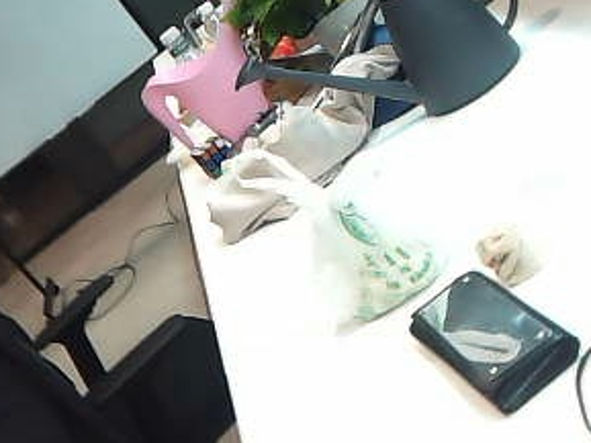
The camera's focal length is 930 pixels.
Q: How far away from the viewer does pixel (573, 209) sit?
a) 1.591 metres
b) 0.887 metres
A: b)
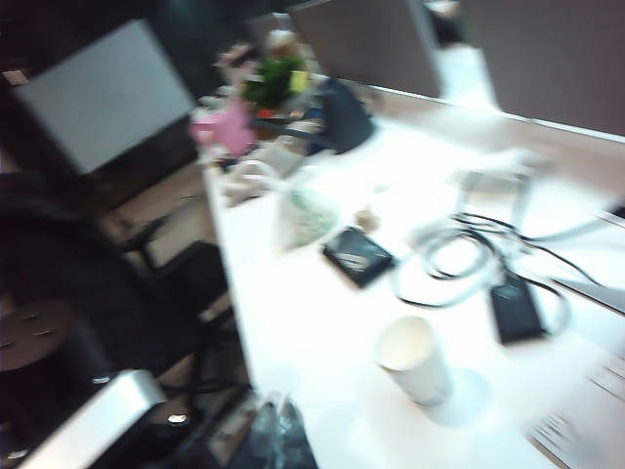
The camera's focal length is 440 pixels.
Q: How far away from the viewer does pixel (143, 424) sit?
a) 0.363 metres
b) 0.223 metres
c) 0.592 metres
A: b)
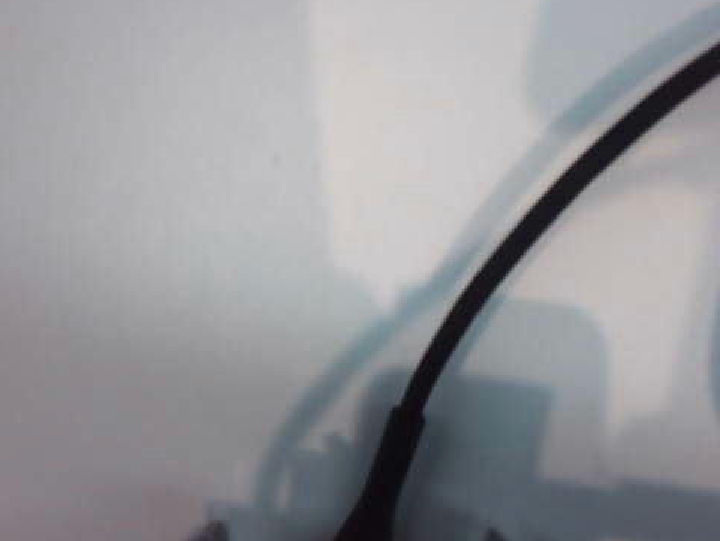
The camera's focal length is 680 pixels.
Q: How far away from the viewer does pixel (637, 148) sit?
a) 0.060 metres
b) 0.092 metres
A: b)
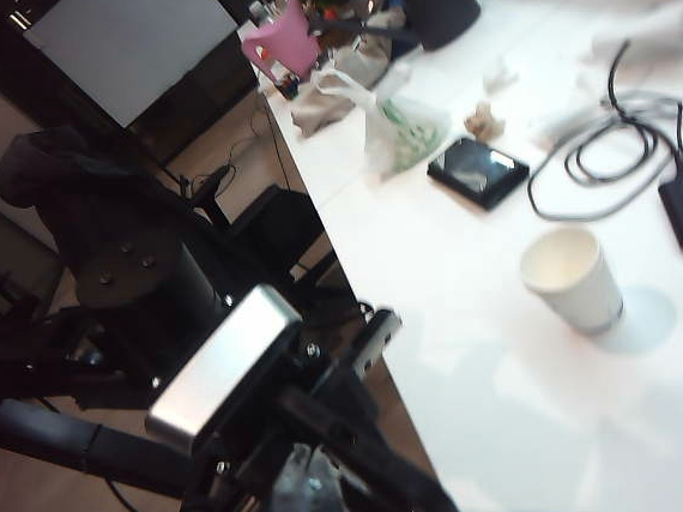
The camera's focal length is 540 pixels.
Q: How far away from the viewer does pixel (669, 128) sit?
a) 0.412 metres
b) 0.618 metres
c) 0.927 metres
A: b)
